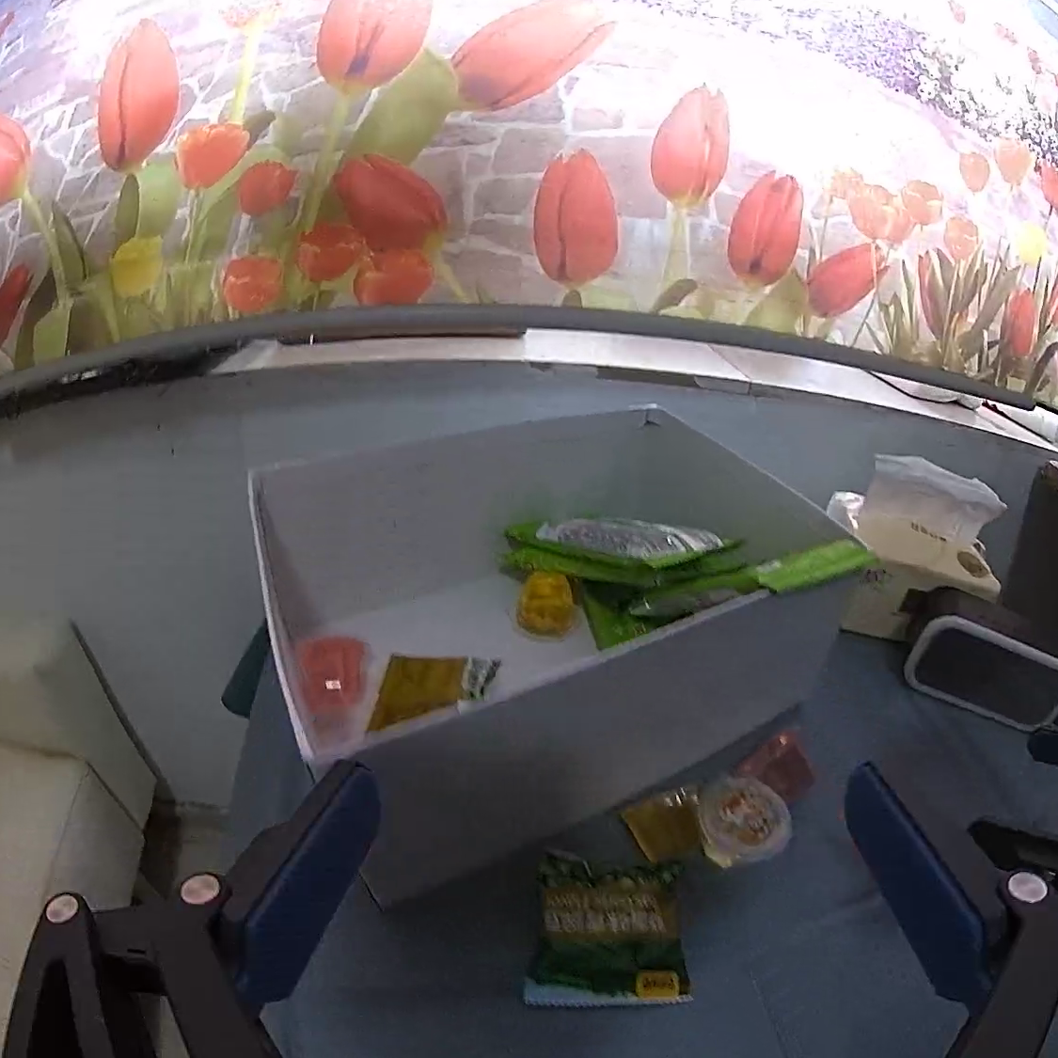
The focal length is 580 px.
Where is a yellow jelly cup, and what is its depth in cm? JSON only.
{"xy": [543, 603], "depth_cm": 36.9}
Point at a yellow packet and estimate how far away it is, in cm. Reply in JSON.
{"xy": [416, 692], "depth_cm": 30.2}
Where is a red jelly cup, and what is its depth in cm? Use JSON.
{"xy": [331, 678], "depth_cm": 30.4}
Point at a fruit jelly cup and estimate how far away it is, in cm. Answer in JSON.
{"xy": [745, 819], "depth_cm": 25.5}
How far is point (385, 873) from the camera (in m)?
0.20
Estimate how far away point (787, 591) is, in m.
0.25
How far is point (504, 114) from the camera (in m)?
0.28
